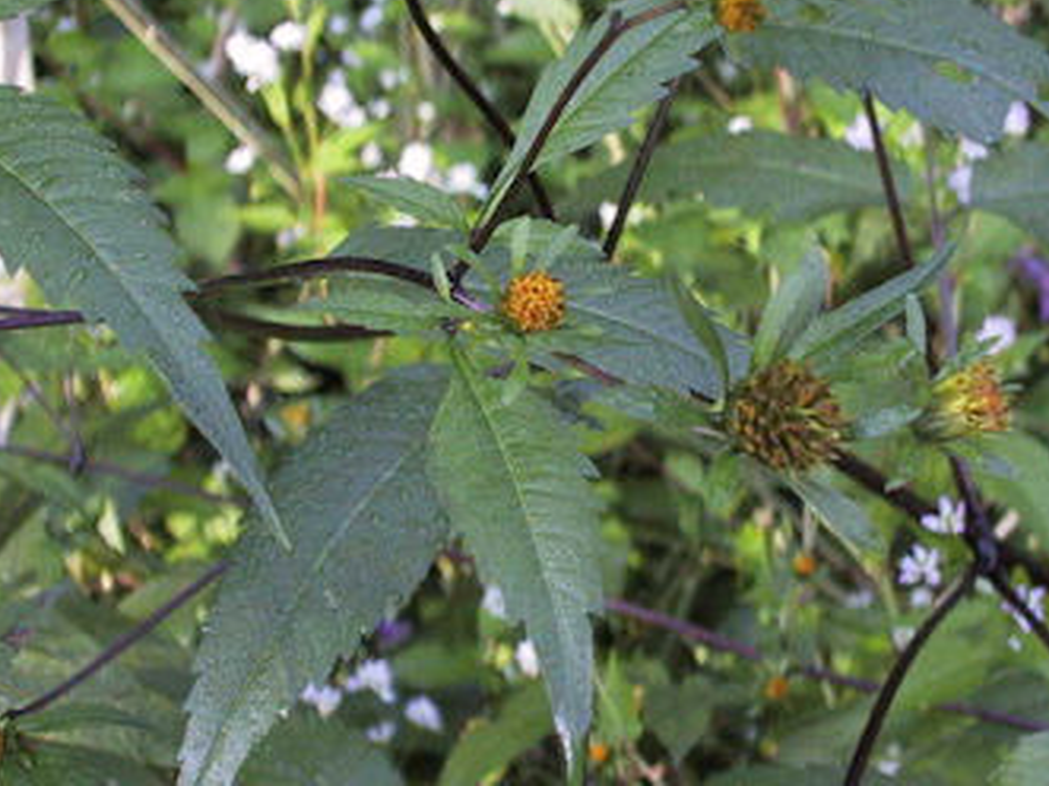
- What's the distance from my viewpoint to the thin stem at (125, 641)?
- 42.6 cm or so.
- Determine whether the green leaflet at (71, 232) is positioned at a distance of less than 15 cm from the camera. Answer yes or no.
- no
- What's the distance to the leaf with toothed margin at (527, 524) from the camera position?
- About 32.6 cm from the camera.
